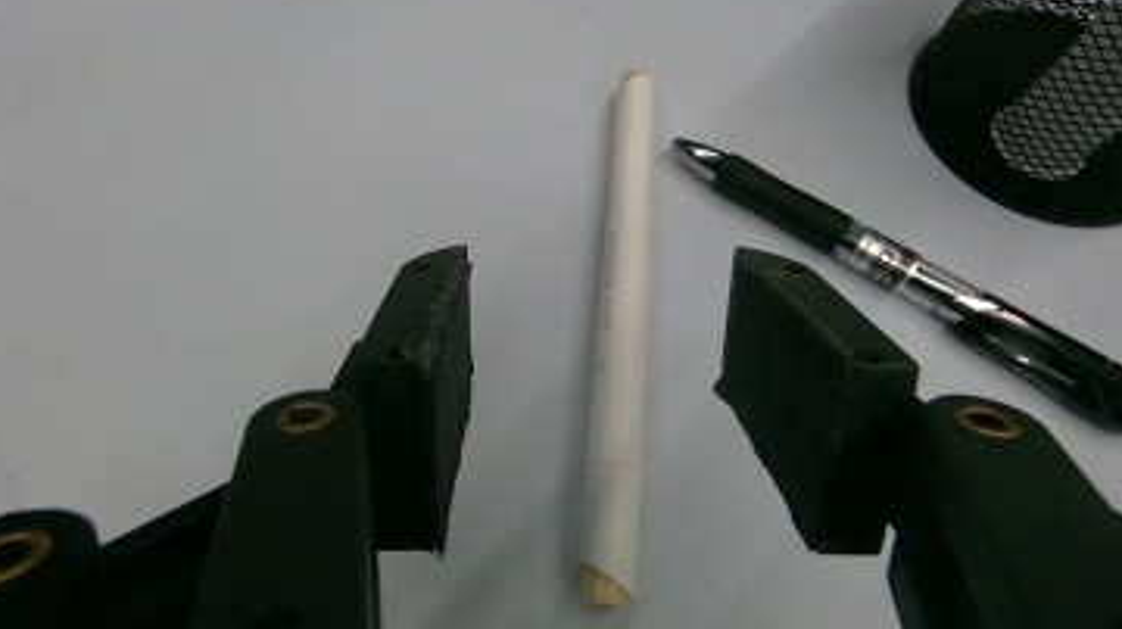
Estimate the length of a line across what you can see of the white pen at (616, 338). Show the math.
Actual size ≈ 1.3 cm
Endpoints: (595, 337), (645, 340)
Size in the image = √((645 − 595)² + (340 − 337)²) = 50 px
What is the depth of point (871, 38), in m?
0.23
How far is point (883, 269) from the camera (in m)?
0.18
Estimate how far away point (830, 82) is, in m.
0.22
